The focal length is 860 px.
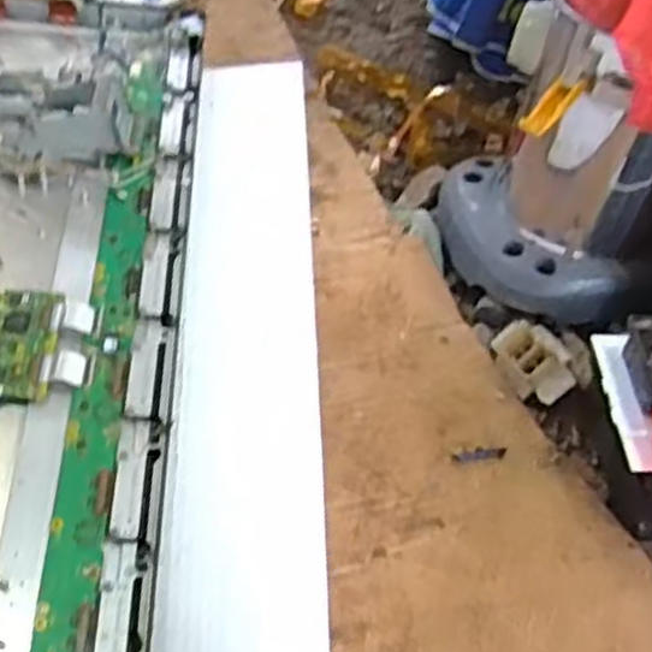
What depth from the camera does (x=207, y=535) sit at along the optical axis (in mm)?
669

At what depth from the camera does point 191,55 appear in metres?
1.049

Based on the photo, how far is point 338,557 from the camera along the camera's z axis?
1.000 metres

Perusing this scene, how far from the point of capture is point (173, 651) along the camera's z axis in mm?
599

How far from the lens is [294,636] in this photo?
0.618 metres

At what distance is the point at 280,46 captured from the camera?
166.9 centimetres

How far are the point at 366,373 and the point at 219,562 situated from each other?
597 millimetres

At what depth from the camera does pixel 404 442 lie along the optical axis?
3.765ft

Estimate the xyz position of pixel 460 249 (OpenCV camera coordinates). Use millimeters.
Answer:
(199, -109, 1356)

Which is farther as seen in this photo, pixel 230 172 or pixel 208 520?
pixel 230 172

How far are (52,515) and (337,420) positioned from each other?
56.7cm

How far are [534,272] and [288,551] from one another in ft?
2.437

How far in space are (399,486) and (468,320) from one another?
339 mm

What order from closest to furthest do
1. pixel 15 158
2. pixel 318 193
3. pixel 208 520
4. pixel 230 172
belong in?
pixel 208 520
pixel 15 158
pixel 230 172
pixel 318 193

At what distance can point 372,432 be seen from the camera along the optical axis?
1.150 metres

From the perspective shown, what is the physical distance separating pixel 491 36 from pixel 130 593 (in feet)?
4.460

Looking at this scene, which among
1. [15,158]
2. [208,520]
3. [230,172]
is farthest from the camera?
[230,172]

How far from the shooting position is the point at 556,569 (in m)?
1.011

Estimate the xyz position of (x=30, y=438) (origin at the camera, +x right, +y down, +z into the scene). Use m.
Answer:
(-0.242, 0.092, 0.678)

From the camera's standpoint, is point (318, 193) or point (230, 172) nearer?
point (230, 172)

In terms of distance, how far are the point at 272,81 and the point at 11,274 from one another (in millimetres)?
445

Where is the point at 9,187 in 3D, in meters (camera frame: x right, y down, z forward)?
(-0.325, -0.140, 0.879)
